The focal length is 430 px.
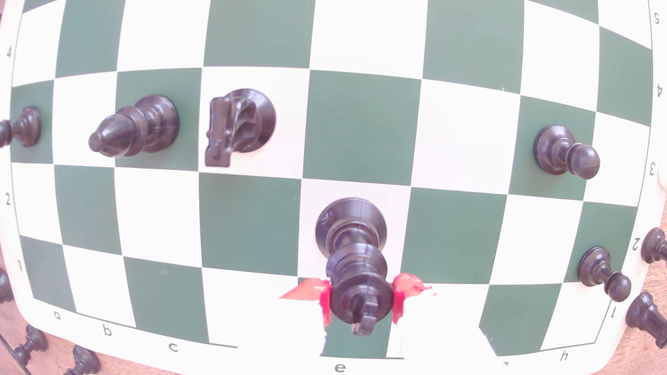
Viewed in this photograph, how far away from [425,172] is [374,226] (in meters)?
0.026

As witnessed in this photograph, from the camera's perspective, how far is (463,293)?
157 millimetres

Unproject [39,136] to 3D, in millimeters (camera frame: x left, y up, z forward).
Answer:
(133, 25, 132)

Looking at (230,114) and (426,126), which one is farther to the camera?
(426,126)

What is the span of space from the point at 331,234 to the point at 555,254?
92 millimetres

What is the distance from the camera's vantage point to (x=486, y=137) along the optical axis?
0.140 metres

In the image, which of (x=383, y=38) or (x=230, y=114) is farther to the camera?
(x=383, y=38)

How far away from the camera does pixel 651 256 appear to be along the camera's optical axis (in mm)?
152

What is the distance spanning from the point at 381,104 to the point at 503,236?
0.067 metres

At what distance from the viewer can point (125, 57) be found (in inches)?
4.98

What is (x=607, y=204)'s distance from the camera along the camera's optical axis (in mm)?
149

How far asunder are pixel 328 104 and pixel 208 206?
0.179 feet

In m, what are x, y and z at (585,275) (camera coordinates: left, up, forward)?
(-0.099, -0.033, 0.152)

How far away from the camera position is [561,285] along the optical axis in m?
0.159

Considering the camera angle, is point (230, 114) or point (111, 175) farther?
point (111, 175)

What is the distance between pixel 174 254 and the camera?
148 millimetres

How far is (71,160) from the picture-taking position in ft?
0.447

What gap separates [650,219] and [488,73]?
110 mm

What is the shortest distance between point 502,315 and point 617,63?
11.7cm

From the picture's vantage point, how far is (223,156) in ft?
0.340

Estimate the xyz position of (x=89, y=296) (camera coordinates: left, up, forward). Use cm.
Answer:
(11.8, -4.5, 15.3)
